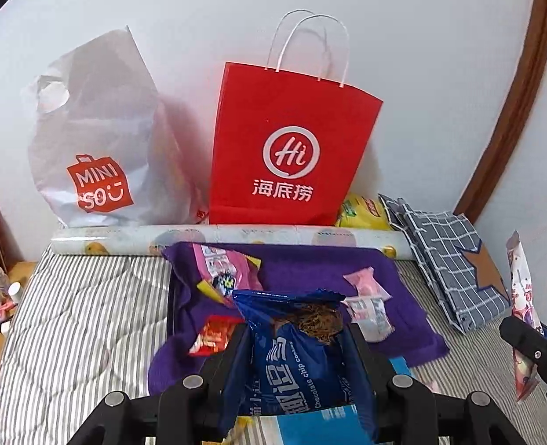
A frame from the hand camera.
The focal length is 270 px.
Q1. Checking: how far is the point at 142,366 from my camera right now, in millimetres? Roughly is fine. Reply in plain English.
A1. The range from the camera to the point at 142,366 is 237 mm.

Q2. The red paper bag located at 288,149 is further than the striped bed located at 82,330 by how much, in millimetres? Roughly is fine. Reply in plain English.
A2. The depth offset of the red paper bag located at 288,149 relative to the striped bed located at 82,330 is 144 mm.

Q3. From the camera, how far is the white Miniso plastic bag located at 99,141, in millimetres? Roughly is fine. Reply in plain English.
A3. Measured from the camera, the white Miniso plastic bag located at 99,141 is 276 mm away.

Q4. distance between the blue chocolate chip cookie bag located at 297,352 and the blue box located at 318,435, in millimetres? Roughly is fine. Reply in plain English.
A4. Measured in 3D, the distance from the blue chocolate chip cookie bag located at 297,352 to the blue box located at 318,435 is 132 mm.

Q5. camera distance: the blue chocolate chip cookie bag located at 297,352 less than the blue box located at 318,435?
A5. yep

